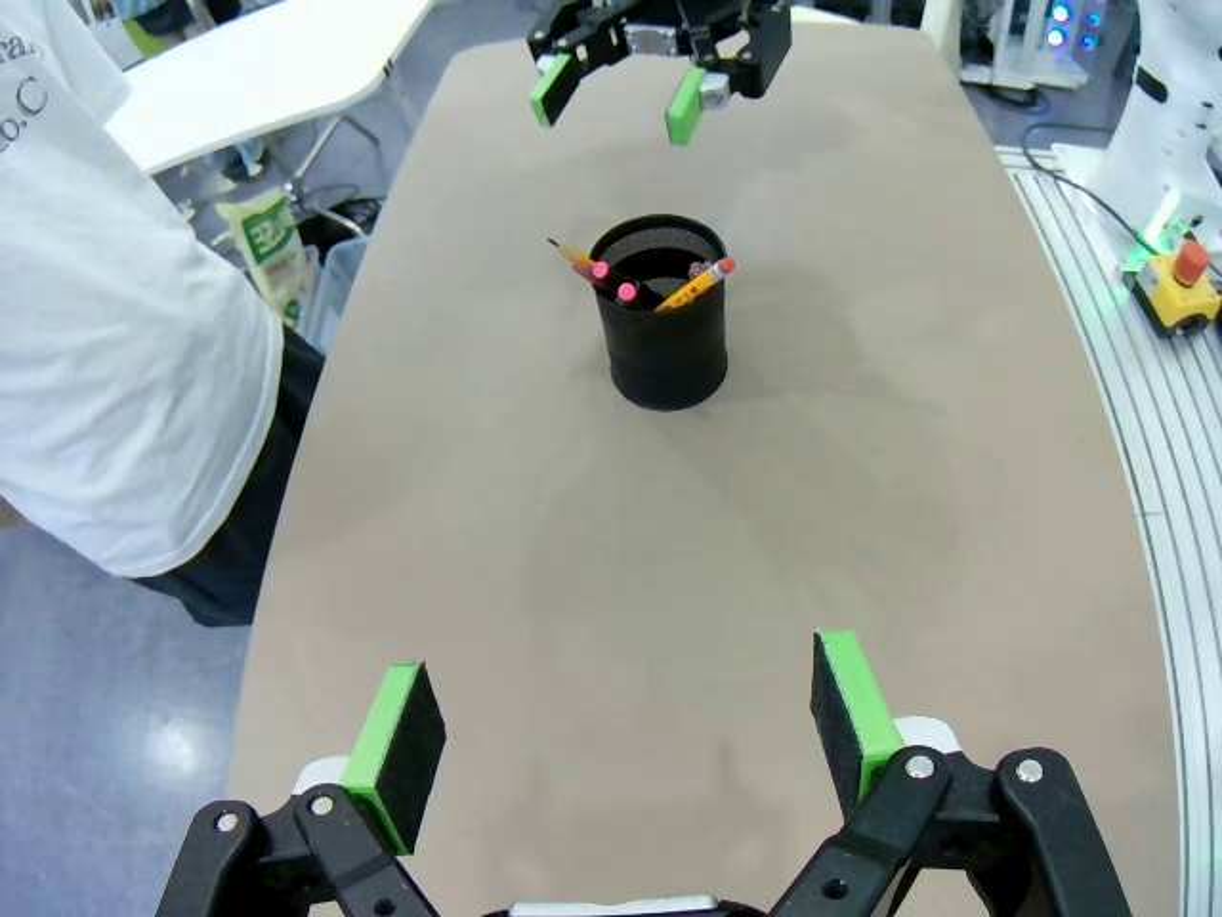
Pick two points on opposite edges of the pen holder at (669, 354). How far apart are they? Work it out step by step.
Real span: about 12.5 cm
Edge pixels: (653, 217), (678, 406)
Apparent span = sqrt((678 - 653)^2 + (406 - 217)^2) = 191 px
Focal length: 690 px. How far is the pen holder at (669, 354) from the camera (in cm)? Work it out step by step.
Distance = focal length * real span / apparent span = 690 * 12.5 / 191 = 45.2 cm
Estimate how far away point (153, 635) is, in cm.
149.7
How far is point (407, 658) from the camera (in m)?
0.405
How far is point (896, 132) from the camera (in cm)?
58.0
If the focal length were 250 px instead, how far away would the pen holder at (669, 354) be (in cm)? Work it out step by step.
Distance = focal length * real span / apparent span = 250 * 12.5 / 191 = 16.4 cm
